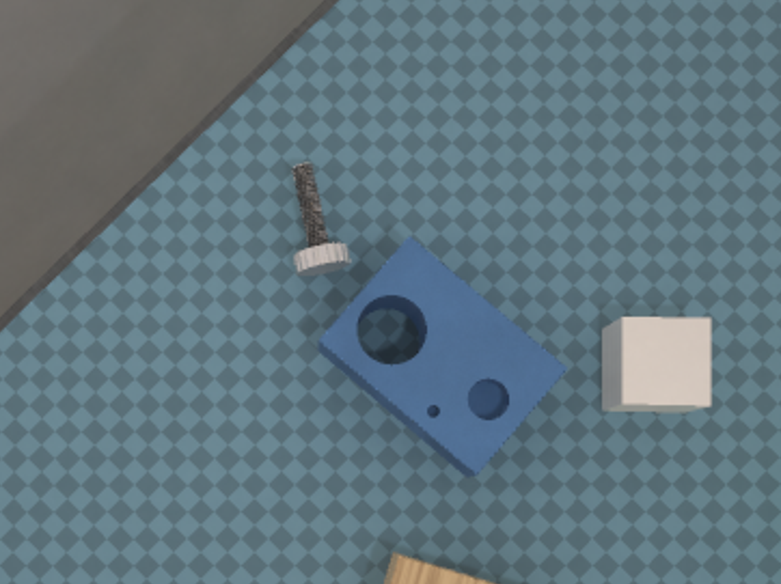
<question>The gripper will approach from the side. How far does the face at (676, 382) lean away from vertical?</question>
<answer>About 90 deg</answer>
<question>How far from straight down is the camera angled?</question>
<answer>About 11 deg</answer>
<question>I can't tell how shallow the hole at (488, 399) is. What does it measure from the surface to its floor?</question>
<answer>About 1.2 cm</answer>
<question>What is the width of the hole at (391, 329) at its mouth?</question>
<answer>About 2.9 cm</answer>
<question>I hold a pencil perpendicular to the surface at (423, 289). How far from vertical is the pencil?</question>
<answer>About 1 deg</answer>
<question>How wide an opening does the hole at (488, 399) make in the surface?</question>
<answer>About 1.7 cm</answer>
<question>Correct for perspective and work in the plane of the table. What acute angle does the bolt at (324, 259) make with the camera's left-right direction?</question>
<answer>About 78 deg</answer>
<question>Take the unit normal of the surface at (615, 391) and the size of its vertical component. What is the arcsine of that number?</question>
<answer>About 2 deg</answer>
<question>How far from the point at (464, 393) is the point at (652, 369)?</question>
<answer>About 7.8 cm</answer>
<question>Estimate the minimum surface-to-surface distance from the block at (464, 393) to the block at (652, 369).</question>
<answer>About 2.2 cm</answer>
